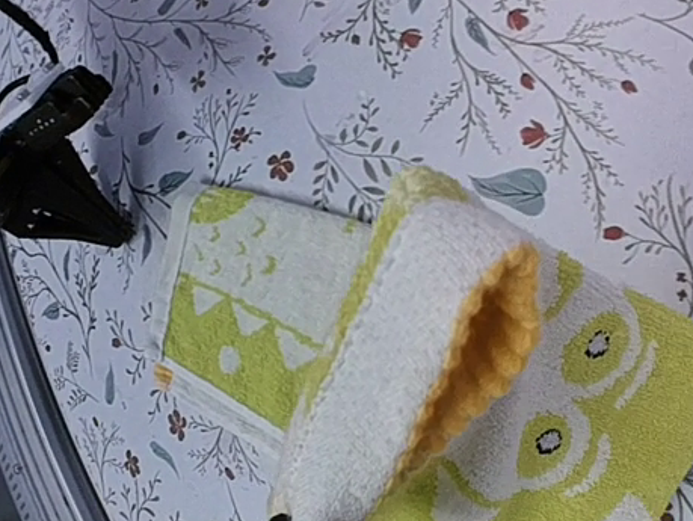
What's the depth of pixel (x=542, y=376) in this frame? 167 mm
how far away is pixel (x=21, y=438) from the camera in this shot 402 mm
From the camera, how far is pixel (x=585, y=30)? 193 mm
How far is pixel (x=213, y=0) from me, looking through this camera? 302 mm
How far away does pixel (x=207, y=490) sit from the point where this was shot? 281 mm
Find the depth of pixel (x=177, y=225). 286 mm
